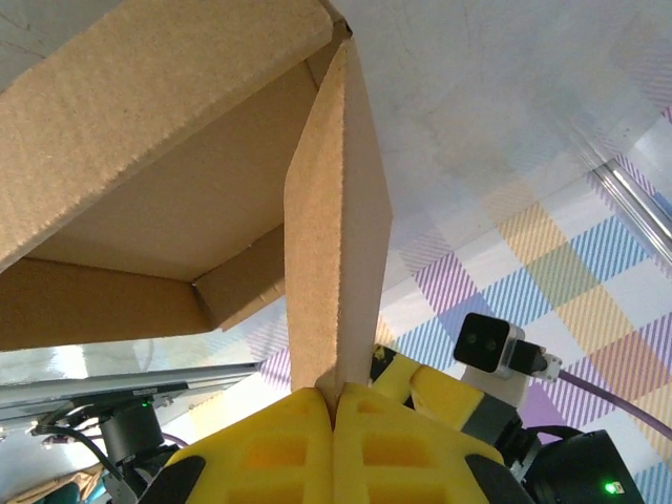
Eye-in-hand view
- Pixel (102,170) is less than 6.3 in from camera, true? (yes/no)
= yes
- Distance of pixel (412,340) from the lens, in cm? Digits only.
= 75.4
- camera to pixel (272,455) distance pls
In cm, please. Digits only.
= 7.0
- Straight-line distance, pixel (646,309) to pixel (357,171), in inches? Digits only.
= 30.4
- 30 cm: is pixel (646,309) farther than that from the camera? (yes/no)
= yes
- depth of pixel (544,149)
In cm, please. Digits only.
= 44.3
